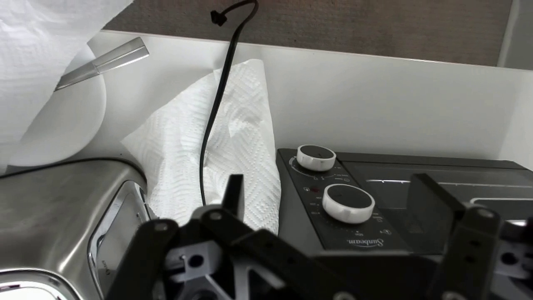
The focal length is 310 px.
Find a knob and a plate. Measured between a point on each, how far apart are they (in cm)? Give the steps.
Knob: pixel (348, 203), depth ≈ 24.8 cm
Plate: pixel (61, 131), depth ≈ 33.2 cm
Difference in the image plane ≈ 29.6 cm
Depth difference = 33.2 − 24.8 = 8.4 cm
Straight-line distance = √(difference in the image plane² + depth difference²) = √(29.6² + 8.4²) = 30.8 cm
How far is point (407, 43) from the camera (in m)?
1.181
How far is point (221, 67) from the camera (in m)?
0.353
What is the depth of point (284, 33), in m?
1.103
